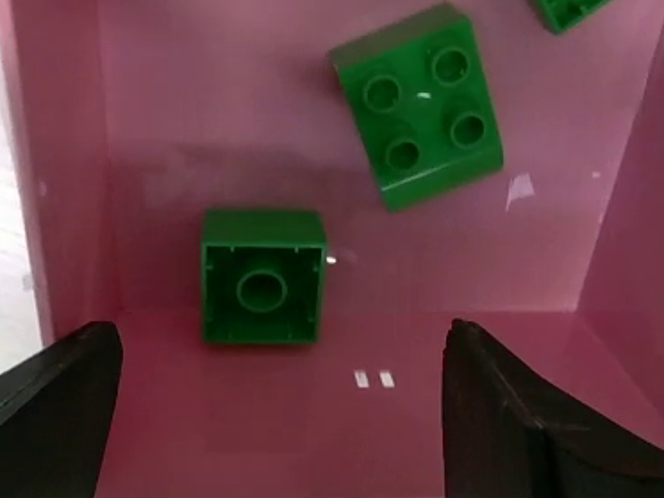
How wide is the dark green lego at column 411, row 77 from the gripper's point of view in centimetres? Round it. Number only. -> 3
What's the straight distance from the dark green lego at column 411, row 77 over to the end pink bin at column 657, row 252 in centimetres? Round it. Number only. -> 8
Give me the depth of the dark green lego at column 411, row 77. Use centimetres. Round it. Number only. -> 16
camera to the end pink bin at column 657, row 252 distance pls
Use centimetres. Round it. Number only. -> 18
